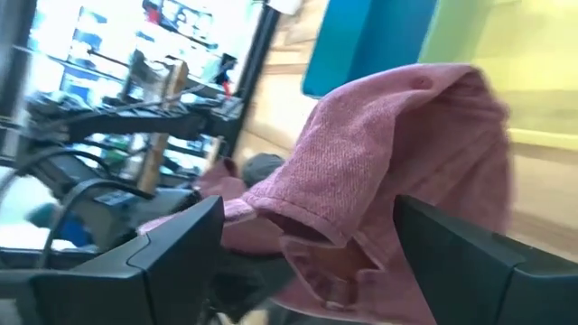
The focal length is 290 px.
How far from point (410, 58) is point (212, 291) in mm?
352

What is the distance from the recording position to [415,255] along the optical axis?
0.09 m

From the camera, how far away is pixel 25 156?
0.36 metres

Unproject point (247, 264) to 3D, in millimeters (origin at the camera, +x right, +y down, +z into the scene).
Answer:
(-32, 79, 227)

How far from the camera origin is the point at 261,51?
73.5 cm

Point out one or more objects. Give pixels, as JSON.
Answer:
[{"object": "hat", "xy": [397, 153]}]

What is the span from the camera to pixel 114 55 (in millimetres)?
3239

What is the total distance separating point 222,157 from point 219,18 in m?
3.23

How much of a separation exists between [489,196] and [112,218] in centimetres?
34.4

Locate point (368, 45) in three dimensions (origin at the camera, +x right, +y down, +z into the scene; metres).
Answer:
(0.119, -0.178, 0.440)

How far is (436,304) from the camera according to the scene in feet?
0.27

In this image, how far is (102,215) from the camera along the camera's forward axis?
0.32 m

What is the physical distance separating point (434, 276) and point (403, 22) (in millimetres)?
402

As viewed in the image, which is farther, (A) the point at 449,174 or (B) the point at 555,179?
(B) the point at 555,179

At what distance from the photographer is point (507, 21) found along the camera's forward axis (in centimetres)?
28.6

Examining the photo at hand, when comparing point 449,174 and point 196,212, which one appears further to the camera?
point 449,174

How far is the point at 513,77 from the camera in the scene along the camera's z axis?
0.27 meters
